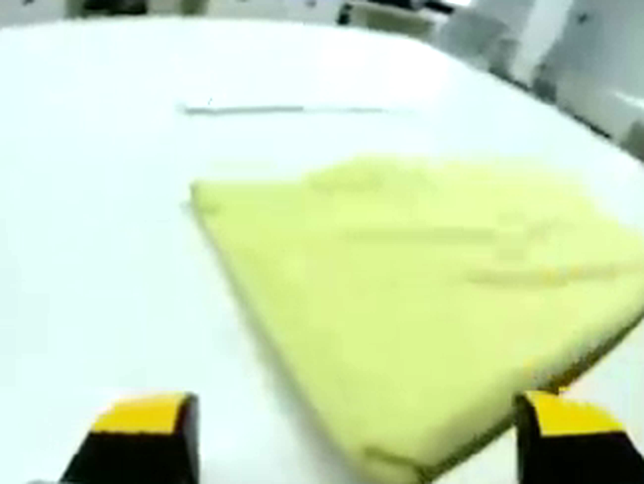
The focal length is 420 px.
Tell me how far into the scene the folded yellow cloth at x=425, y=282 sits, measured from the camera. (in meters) Approximately 0.223 metres.
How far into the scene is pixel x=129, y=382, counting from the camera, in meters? It's 0.148 metres away.
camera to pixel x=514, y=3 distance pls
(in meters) Depth: 3.573 metres.
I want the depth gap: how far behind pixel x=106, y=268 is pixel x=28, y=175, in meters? Estimated 0.049 metres.
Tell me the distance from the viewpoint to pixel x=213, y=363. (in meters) Looks like 0.164 metres.
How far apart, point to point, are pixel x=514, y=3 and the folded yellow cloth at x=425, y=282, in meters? That's roughly 4.617 metres.
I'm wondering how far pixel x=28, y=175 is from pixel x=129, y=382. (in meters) It comes to 0.190 metres.
